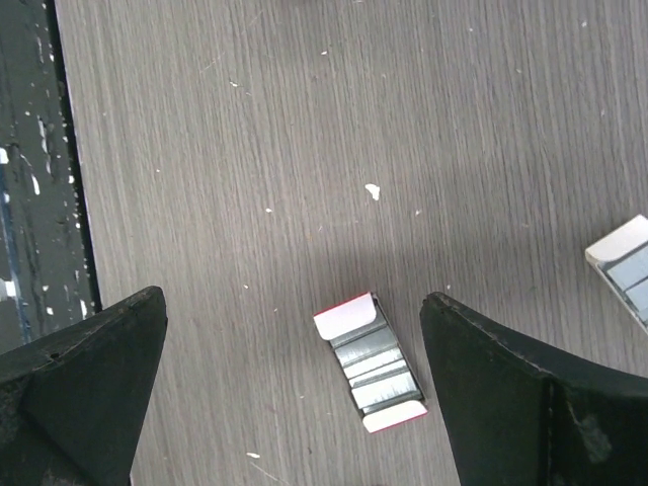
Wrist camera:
Along the viewing direction, how far away is the open staple tray at (372, 362)? (in mm)
Answer:
247 millimetres.
What is the distance between the open staple tray at (372, 362) and the spot at (562, 225), measured point to point? (in mm)
Answer:
124 millimetres.
The spot at (11, 455) or the spot at (48, 57): which one is farther away from the camera?
Answer:
The spot at (48, 57).
What's the z-distance of the spot at (341, 142) from the camera? (in mm)
Answer:
251 millimetres.
How far away does the spot at (492, 185) sit from the point where this was shot? (in mm)
Answer:
238 millimetres.
depth from camera for the spot at (347, 144)
(in mm)
Answer:
250 millimetres.
Where along the depth axis is the spot at (562, 225), counting from the camera? (in mm)
Answer:
234 millimetres.
how far is it the spot at (11, 455) to the spot at (48, 57)
(in mm)
Answer:
296 millimetres.
